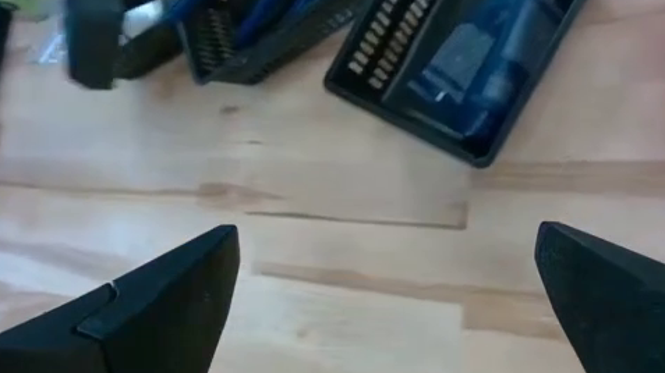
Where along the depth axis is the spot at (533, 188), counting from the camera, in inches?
10.2 in
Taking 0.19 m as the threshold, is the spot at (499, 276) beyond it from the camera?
yes
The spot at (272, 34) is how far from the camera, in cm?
30.3 cm
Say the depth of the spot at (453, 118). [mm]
273 mm
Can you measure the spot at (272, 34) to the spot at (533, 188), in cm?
19.3 cm
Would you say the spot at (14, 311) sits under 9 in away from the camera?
no
